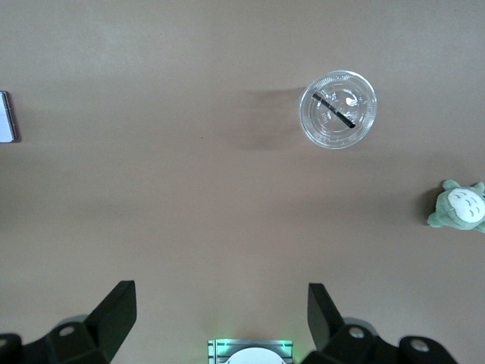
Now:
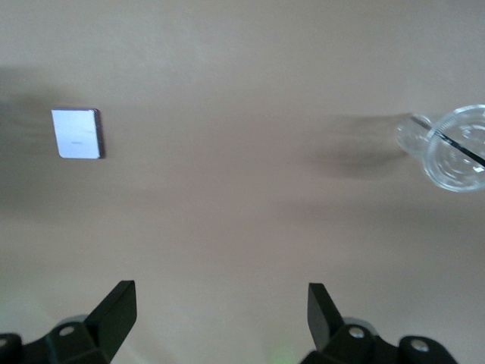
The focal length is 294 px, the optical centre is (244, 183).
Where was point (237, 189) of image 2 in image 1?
[156, 167]
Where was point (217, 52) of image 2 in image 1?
[123, 32]
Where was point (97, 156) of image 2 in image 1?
[11, 140]
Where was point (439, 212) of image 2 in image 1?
[344, 178]
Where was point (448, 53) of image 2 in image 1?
[334, 30]
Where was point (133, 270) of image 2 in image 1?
[62, 254]
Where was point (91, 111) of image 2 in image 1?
[0, 94]
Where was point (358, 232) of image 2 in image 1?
[274, 201]
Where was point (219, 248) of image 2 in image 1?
[145, 226]
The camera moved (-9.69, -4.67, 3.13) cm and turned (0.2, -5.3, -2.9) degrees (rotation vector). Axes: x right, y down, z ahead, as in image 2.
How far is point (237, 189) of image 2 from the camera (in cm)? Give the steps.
In image 1: (156, 167)
Lens distortion: small
Corrected for the turn = (156, 167) rotated by (-0.2, 5.3, 2.9) degrees = (186, 165)
Disparity in x = 186 - 237 = -51 px
Pixels from centre = 186 - 244 = -58 px
Depth = (focal length * move right - pixels from centre * move ahead) / disparity = (294 * (-9.69) - (-58) * 3.13) / (-51) = (-2848.86 - (-181.54)) / (-51) = -2667.32 / (-51) = 52.3 cm
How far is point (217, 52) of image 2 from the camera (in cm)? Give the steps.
In image 1: (123, 32)
Lens distortion: small
Corrected for the turn = (123, 32) rotated by (-0.2, 5.3, 2.9) degrees = (161, 33)
Disparity in x = 161 - 217 = -56 px
Pixels from centre = 161 - 244 = -83 px
Depth = (focal length * move right - pixels from centre * move ahead) / disparity = (294 * (-9.69) - (-83) * 3.13) / (-56) = (-2848.86 - (-259.79)) / (-56) = -2589.07 / (-56) = 46.2 cm
